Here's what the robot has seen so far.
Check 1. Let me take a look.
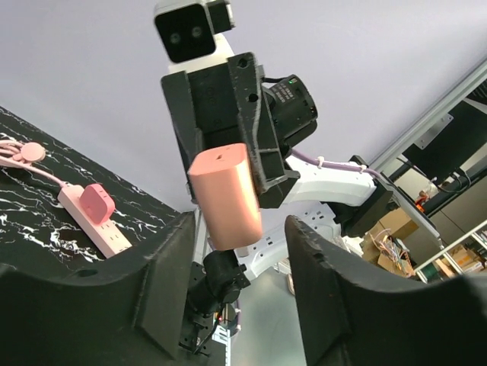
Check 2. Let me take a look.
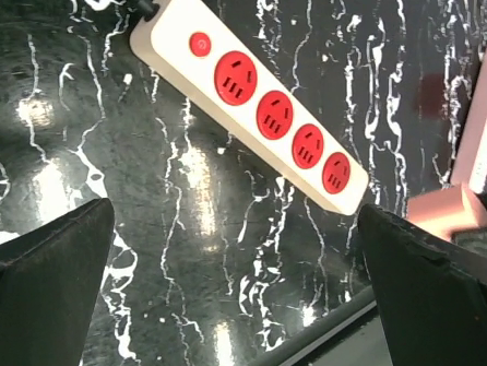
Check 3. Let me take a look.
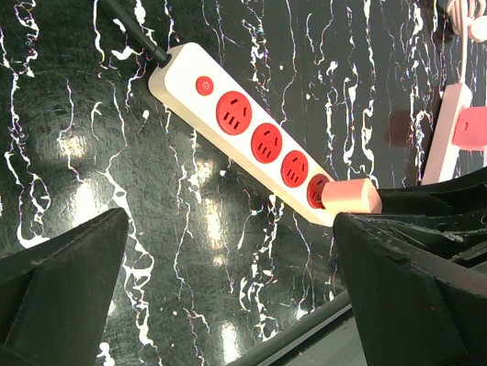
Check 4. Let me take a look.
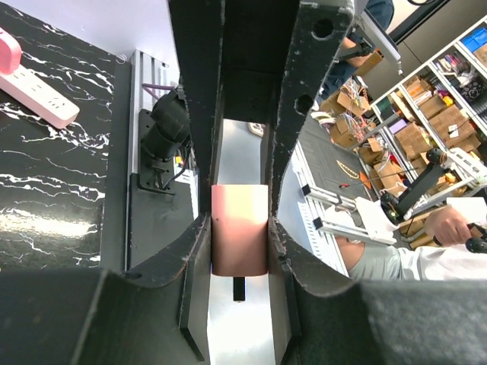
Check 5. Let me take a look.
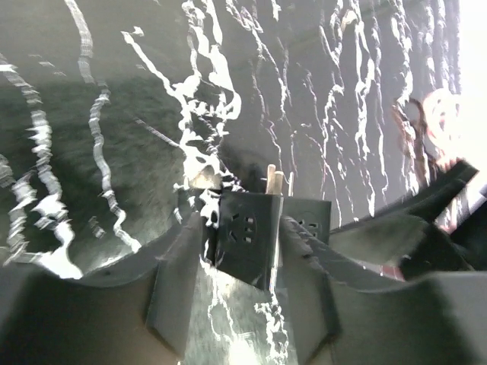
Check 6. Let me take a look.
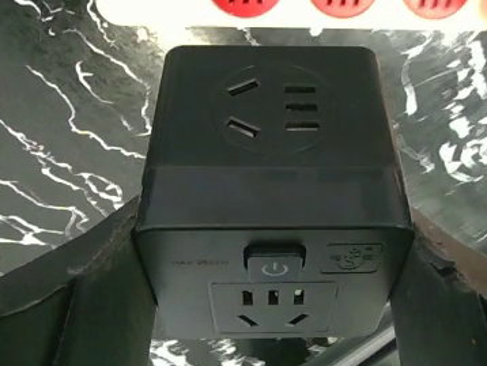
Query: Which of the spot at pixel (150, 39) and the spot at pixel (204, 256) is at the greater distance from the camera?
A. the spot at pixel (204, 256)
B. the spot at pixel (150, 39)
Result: B.
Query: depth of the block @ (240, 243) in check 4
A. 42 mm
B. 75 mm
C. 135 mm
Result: C.
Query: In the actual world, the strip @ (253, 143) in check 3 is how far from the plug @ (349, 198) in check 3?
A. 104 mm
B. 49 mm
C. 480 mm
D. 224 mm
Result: A.
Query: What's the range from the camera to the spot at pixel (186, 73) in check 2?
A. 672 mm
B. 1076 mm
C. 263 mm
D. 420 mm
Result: C.
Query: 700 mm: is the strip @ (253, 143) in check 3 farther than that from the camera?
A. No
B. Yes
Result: A.
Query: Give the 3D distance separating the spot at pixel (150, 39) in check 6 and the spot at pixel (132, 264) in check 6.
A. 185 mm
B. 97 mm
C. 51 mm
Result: A.
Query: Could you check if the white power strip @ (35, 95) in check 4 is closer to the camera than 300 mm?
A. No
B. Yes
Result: A.
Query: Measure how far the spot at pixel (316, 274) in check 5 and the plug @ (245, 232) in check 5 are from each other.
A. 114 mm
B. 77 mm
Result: A.
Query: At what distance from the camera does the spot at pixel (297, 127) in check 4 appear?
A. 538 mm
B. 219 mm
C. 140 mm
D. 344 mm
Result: C.
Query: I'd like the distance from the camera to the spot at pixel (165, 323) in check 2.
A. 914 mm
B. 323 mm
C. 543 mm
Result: B.
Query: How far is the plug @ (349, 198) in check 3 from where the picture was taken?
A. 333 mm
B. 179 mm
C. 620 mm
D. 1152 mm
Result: A.
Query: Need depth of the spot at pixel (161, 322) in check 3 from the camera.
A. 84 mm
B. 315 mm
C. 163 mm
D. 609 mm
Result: B.
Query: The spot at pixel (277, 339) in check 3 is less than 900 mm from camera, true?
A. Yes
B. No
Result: A.
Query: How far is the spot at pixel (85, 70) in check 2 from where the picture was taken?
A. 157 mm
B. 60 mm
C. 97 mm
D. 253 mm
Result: D.
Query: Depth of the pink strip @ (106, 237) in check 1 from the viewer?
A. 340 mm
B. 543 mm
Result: B.
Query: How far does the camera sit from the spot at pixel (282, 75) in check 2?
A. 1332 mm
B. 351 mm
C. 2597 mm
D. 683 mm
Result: B.
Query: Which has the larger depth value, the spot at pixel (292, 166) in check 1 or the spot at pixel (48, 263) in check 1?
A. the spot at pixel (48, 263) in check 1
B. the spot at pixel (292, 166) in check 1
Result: A.
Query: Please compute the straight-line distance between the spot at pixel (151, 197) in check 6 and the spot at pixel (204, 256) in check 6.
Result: 17 mm
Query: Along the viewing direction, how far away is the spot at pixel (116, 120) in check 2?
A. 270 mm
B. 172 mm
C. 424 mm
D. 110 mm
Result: A.
